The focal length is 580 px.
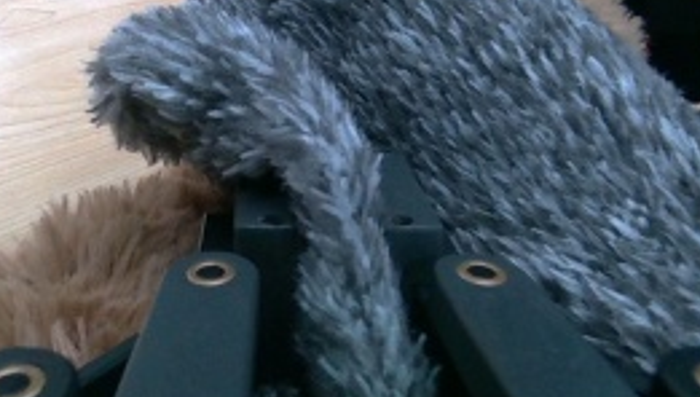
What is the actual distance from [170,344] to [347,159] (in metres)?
0.040

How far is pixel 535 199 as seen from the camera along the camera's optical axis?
0.328 feet

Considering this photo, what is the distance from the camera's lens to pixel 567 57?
4.05 inches

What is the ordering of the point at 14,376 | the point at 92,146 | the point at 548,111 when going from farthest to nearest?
1. the point at 92,146
2. the point at 548,111
3. the point at 14,376

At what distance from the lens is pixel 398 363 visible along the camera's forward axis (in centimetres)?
7.6

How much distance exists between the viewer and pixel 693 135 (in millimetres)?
96

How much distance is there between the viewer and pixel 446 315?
0.242 ft

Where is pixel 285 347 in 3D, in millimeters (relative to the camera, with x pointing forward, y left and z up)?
(86, 10, -22)

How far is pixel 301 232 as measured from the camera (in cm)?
8.7

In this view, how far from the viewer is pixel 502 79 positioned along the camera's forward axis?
0.344ft

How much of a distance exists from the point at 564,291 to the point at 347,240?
36 millimetres

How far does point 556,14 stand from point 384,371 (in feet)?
0.228

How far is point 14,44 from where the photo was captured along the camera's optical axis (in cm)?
25.6

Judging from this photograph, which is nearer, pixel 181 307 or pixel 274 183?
pixel 181 307

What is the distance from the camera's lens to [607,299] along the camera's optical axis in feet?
0.298

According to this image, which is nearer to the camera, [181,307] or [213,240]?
[181,307]

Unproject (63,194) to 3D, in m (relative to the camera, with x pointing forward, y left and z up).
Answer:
(0.211, 0.110, 0.002)

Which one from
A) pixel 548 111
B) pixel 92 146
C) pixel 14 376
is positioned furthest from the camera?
pixel 92 146

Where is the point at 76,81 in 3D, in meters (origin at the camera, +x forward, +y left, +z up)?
(0.253, 0.125, 0.054)

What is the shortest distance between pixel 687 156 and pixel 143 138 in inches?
3.52

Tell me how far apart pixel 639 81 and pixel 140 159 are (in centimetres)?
19.0

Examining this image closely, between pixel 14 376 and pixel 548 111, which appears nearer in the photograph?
pixel 14 376

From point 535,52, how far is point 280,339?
0.065 metres
